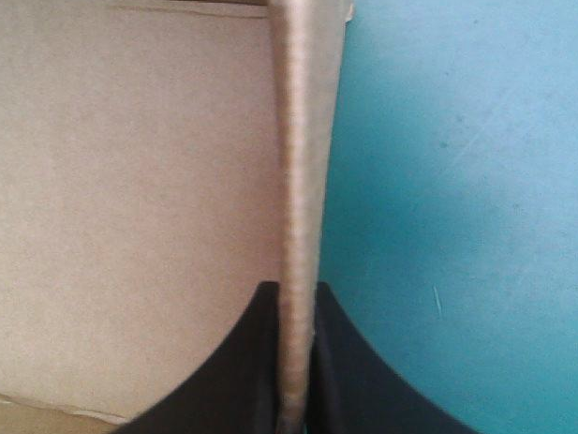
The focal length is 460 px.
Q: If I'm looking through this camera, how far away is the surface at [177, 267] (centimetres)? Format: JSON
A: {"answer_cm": 17.9}
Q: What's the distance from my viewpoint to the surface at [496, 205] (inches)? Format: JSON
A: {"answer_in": 6.2}
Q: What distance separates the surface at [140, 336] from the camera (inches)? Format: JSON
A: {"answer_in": 7.5}
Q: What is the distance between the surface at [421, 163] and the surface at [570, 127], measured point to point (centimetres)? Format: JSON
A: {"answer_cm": 4.6}
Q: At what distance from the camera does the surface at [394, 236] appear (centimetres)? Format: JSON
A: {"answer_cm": 16.6}
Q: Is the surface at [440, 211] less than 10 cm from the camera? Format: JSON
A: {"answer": false}
